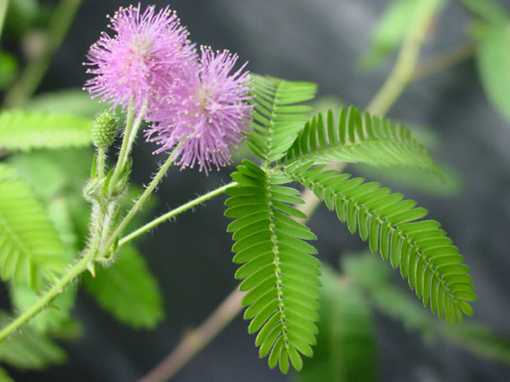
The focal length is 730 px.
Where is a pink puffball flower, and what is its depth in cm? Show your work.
Pixel: (204, 112)
Edges: (177, 162), (236, 55)
Apparent size = √((236 - 177)² + (162 - 55)²) = 122 px
Actual size ≈ 2.4 cm
Distance from the camera = focal length × actual size / apparent size = 730 × 2.4 / 122 = 14.4 cm
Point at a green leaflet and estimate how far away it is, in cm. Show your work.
Pixel: (274, 266)
Edges: (252, 163), (296, 368)
Apparent size = √((296 - 252)² + (368 - 163)²) = 210 px
Actual size ≈ 4.0 cm
Distance from the camera = focal length × actual size / apparent size = 730 × 4.0 / 210 = 13.9 cm
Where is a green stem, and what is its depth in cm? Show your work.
Pixel: (174, 213)
Edges: (118, 243), (235, 181)
Apparent size = √((235 - 118)² + (243 - 181)²) = 132 px
Actual size ≈ 2.5 cm
Distance from the camera = focal length × actual size / apparent size = 730 × 2.5 / 132 = 13.8 cm
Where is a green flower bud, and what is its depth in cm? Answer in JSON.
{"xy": [104, 129], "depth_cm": 14.1}
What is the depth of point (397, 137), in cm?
17.3
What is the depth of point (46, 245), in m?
0.150
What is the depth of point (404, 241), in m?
0.143
